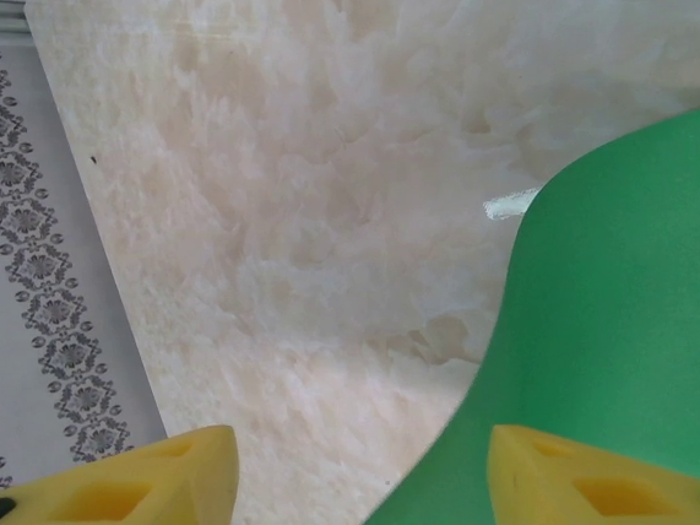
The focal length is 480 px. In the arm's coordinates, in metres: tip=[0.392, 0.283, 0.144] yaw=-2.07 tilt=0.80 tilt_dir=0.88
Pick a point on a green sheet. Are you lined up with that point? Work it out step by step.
Green sheet: pixel (620, 351)
Where the gripper would land, going straight down: (598, 288)
Error right in the image ≈ 0.012 m
Error up in the image ≈ -0.022 m
Image right, in the arm's axes = (cos(yaw), sin(yaw)) = (cos(-2.07), sin(-2.07)) = (-0.479, -0.878)
Image up, in the arm's axes = (-sin(yaw), cos(yaw)) = (0.878, -0.479)
Move = error right * image right + error up * image up = 0.012 * (-0.479, -0.878) + (-0.022) * (0.878, -0.479) = (-0.025, 0.000) m
Goal = tip + move = (0.392, 0.283) + (-0.025, 0.000) = (0.367, 0.283) m
Distance to move = sqrt((-0.025)^2 + 0.000^2) = 0.025 m
Lined up (within 0.02 m)? 0.025 >= 0.02, so no
